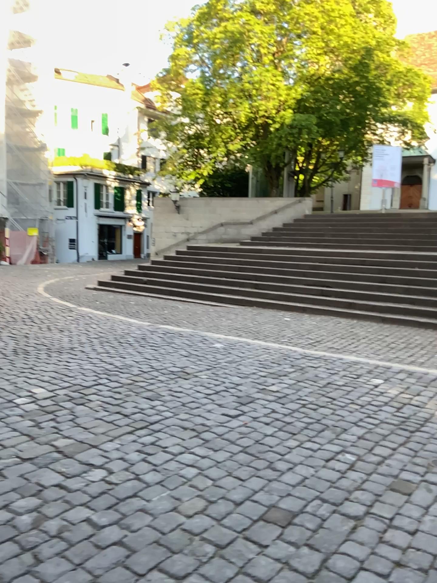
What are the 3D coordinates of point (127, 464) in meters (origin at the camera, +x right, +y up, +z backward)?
(-0.52, -1.04, -2.81)

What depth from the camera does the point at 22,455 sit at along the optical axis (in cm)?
289

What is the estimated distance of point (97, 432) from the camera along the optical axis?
10.8ft

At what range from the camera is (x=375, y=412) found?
13.0ft

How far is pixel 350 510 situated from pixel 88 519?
126 centimetres

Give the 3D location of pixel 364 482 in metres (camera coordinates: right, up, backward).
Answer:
(0.82, -1.10, -2.69)

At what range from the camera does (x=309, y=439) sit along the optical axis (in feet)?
10.8

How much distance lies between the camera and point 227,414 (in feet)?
12.3

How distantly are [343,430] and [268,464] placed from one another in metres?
0.88

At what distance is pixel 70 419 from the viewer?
354cm

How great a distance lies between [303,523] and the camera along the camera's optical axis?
2246 mm

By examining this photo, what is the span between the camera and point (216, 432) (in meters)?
3.36

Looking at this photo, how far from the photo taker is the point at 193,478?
2660 millimetres

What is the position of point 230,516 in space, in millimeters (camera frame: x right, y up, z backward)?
(58, -1093, -2285)

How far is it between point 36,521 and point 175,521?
2.04 ft
